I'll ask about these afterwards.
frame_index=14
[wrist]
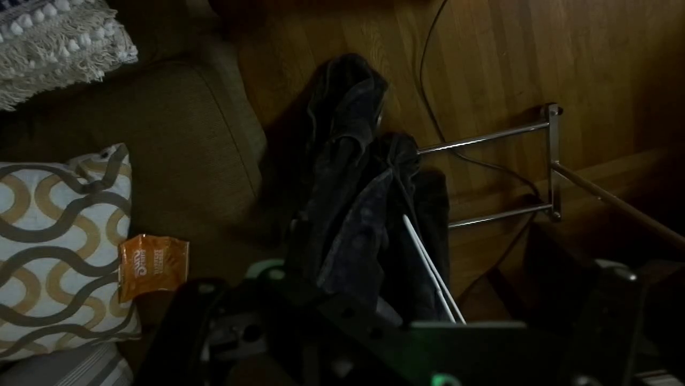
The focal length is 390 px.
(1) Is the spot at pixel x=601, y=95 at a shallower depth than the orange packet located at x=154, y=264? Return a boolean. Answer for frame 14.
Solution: false
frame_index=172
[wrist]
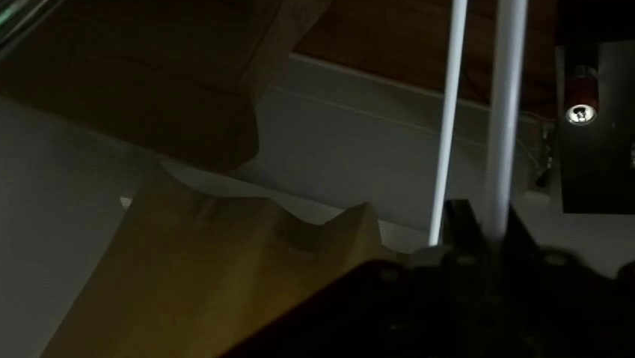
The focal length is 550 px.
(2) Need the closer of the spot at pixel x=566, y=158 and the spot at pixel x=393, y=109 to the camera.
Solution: the spot at pixel x=566, y=158
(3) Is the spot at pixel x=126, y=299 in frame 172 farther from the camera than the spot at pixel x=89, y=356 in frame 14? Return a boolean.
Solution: true
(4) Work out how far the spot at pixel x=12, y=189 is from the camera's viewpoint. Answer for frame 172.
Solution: 54.5 in
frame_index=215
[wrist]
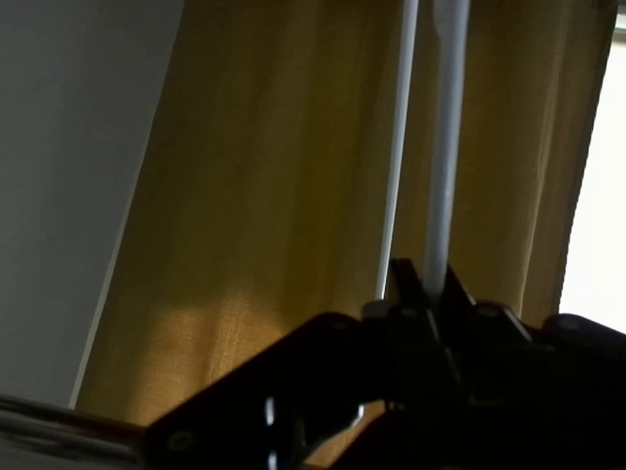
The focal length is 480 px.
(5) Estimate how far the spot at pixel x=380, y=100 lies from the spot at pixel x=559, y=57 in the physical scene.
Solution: 14.9 in
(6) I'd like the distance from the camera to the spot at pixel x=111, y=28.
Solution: 48.3 in
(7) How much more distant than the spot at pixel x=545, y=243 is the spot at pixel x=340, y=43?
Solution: 6.2 in
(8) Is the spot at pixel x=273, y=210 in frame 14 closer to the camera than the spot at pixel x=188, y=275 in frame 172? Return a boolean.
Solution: true
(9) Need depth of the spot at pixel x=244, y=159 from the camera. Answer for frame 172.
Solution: 51.2 in
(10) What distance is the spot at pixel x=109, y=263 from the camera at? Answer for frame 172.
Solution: 47.5 in
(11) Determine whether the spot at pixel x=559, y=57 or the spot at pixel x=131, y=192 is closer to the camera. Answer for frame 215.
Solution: the spot at pixel x=559, y=57
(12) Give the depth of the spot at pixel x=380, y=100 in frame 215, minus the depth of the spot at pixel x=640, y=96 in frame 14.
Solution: -7.7 in
